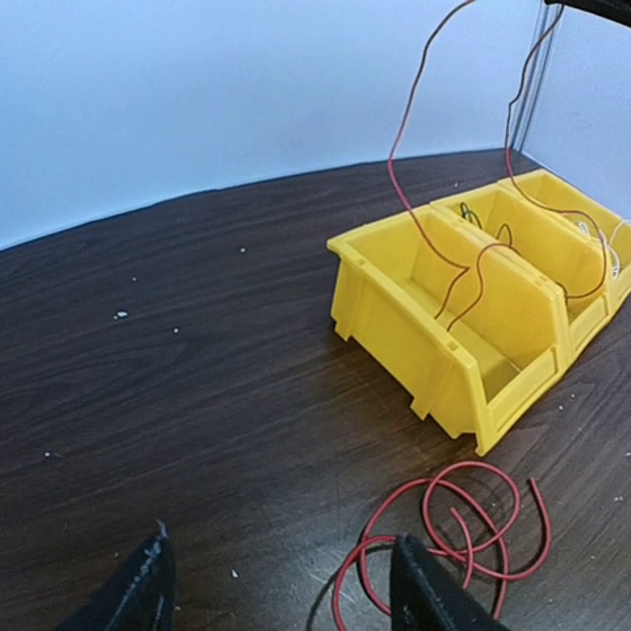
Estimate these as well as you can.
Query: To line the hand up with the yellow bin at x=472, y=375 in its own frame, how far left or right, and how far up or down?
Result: right by 11.1cm; down by 3.8cm
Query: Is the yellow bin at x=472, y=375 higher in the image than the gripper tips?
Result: yes
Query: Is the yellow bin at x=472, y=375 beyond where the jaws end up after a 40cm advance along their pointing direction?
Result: no
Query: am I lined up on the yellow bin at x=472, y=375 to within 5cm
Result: no
